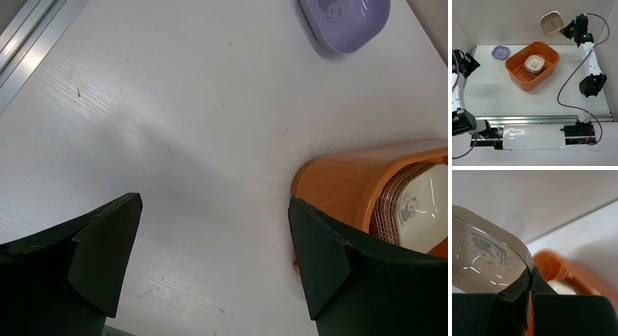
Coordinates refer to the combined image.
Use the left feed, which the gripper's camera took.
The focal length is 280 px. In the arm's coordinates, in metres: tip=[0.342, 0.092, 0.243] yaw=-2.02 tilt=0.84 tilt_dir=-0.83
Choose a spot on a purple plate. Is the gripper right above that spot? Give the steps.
Purple plate: at (344, 21)
Where the gripper would land: (152, 163)
Gap right in the image ≈ 0.295 m
Gap up in the image ≈ 0.215 m
Image right, in the arm's axes = (cos(yaw), sin(yaw)) = (cos(-2.02), sin(-2.02)) = (-0.434, -0.901)
Image up, in the arm's axes = (-sin(yaw), cos(yaw)) = (0.901, -0.434)
Move = gap right · image right + gap up · image up = 0.295 · (-0.434, -0.901) + 0.215 · (0.901, -0.434) = (0.066, -0.359) m
Goal = tip + move = (0.342, 0.092) + (0.066, -0.359) = (0.408, -0.267) m
Length of the move = √(0.066² + (-0.359)²) = 0.365 m
Lined up (within 0.02 m)? 0.365 ≥ 0.02, so no
